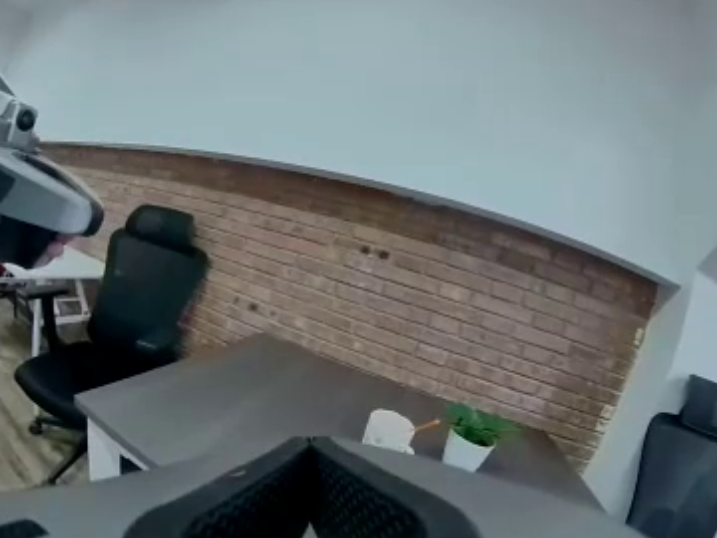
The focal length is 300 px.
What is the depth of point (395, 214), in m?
1.04
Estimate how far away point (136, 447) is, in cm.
42.4
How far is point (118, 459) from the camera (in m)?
0.48
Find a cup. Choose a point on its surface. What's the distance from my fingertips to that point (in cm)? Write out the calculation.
Where the fingertips would meet: at (301, 436), depth ≈ 10.7 cm
Cup: at (389, 431), depth ≈ 58.0 cm
Forward = object depth − fingertip depth = 58.0 − 10.7 = 47.3 cm
Right of the fingertips ≈ 14.9 cm
Down from the fingertips ≈ 22.8 cm
Straight-line distance = √(forward² + right² + down²) = √(47.3² + 14.9² + 22.8²) = 54.6 cm
